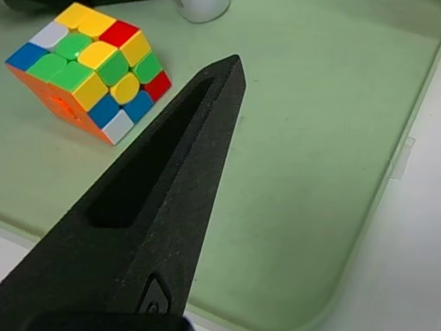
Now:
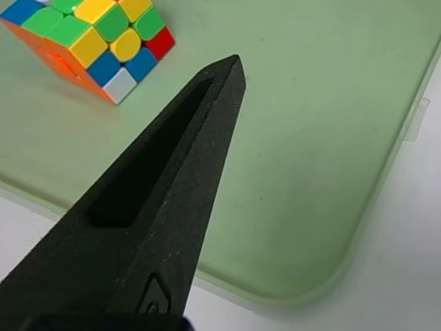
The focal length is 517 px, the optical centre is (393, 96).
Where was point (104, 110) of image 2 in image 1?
[102, 150]
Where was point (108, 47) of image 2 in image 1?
[108, 91]
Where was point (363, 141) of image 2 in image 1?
[351, 179]
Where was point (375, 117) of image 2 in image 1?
[363, 156]
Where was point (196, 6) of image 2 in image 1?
[192, 49]
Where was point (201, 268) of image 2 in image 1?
[196, 304]
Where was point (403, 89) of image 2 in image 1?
[389, 128]
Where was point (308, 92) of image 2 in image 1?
[299, 132]
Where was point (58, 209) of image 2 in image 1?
hidden
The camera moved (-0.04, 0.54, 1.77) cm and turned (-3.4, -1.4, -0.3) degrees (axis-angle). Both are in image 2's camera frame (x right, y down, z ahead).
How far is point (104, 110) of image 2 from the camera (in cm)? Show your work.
Match in image 1: (102, 150)
Lens distortion: small
With the camera's turn undone = (102, 150) rotated by (3.4, 1.4, 0.3) degrees = (119, 117)
Parallax in x = 119 − 104 = 15 px
Pixels from centre = 119 − 393 = -274 px
Depth = (focal length × move right − pixels from centre × move ahead) ÷ parallax = (517 × (-0.04) − (-274) × 1.77) ÷ 15 = (-20.68 − (-484.98)) ÷ 15 = 464.3 ÷ 15 = 31.0 cm
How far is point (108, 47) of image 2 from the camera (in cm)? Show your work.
Match in image 1: (108, 91)
Lens distortion: small
With the camera's turn undone = (108, 91) rotated by (3.4, 1.4, 0.3) degrees = (124, 59)
Parallax in x = 124 − 108 = 16 px
Pixels from centre = 124 − 393 = -269 px
Depth = (focal length × move right − pixels from centre × move ahead) ÷ parallax = (517 × (-0.04) − (-269) × 1.77) ÷ 16 = (-20.68 − (-476.13)) ÷ 16 = 455.45 ÷ 16 = 28.5 cm
